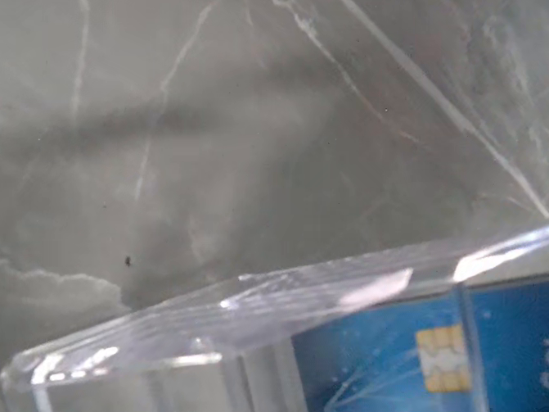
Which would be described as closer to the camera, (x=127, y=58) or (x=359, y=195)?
(x=127, y=58)

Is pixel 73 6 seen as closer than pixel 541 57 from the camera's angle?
Yes

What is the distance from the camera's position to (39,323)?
0.102m

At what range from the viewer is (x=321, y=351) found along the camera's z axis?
114 mm

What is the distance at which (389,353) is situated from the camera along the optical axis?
10.5 centimetres

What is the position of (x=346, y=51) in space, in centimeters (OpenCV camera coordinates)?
(2.0, -4.1, 17.6)

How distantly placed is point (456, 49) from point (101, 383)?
0.554 feet

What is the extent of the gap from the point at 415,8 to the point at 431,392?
0.137 m

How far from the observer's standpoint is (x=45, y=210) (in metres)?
0.107

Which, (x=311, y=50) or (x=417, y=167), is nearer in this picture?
(x=311, y=50)

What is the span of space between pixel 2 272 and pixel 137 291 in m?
0.029

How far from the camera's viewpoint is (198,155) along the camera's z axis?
5.29 inches

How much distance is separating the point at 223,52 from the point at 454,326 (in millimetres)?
85

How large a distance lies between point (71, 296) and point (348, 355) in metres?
0.058

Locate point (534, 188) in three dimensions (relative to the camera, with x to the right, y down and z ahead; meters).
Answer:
(0.102, -0.004, 0.239)

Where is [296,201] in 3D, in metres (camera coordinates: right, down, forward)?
(0.005, 0.000, 0.153)

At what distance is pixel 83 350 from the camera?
10.6 centimetres

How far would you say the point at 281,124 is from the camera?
0.504 feet

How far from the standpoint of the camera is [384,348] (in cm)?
10.6

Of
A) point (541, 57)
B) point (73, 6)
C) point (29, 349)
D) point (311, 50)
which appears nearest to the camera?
point (29, 349)

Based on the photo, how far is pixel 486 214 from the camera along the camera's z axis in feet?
0.702

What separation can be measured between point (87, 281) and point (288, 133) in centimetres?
6.9

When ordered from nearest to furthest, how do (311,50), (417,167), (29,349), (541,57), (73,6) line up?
(29,349)
(73,6)
(311,50)
(417,167)
(541,57)
